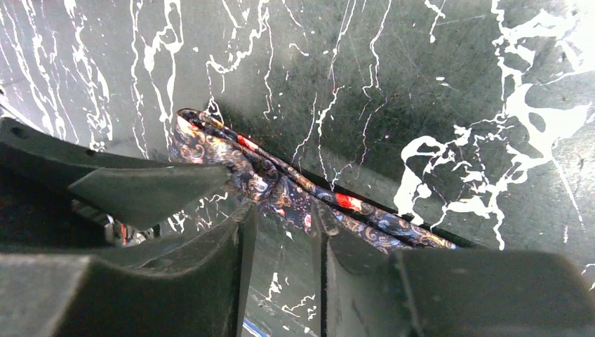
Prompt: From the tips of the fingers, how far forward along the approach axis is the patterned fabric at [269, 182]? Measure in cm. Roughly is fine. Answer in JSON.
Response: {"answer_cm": 5}

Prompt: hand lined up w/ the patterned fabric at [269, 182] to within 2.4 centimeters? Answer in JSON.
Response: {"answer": false}

